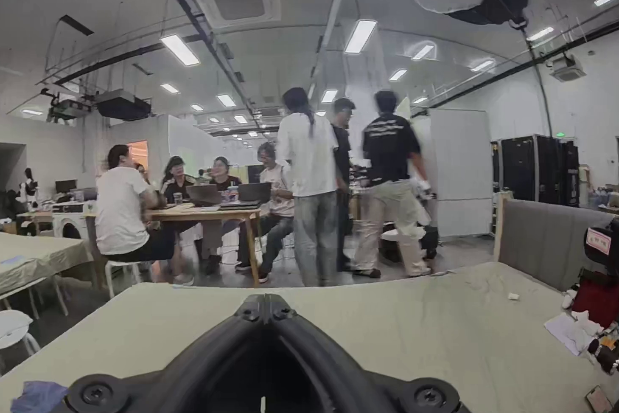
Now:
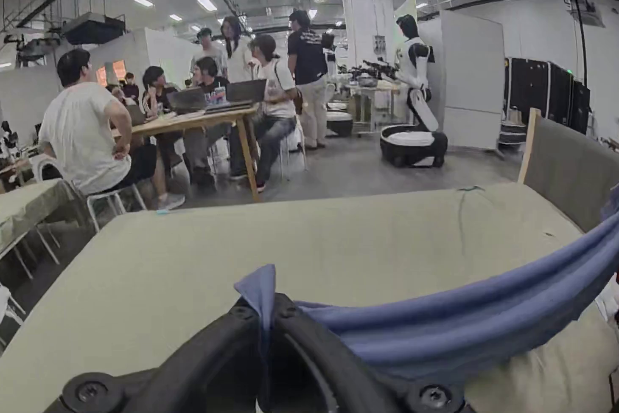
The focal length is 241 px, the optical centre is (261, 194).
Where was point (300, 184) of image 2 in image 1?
[299, 277]
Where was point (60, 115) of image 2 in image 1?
[99, 187]
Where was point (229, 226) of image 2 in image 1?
[233, 303]
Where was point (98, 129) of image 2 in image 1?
[129, 207]
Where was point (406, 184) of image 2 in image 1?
[398, 274]
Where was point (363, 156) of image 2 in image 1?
[361, 252]
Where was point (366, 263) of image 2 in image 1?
[338, 332]
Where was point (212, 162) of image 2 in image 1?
[220, 252]
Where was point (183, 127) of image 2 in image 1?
[198, 218]
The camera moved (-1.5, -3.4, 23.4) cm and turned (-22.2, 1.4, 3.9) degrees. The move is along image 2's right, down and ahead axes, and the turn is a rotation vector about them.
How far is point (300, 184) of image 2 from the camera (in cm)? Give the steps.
Same point in image 1: (299, 277)
Lens distortion: small
Without the rotation = (299, 277) rotated by (22.2, -1.4, -3.9) degrees = (293, 178)
Disparity in x = 293 - 300 = -7 px, too small to triangulate
Depth ~ 209.9 cm
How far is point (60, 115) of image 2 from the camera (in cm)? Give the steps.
Same point in image 1: (99, 187)
Lens distortion: too large to triangulate
Depth ~ 103.5 cm
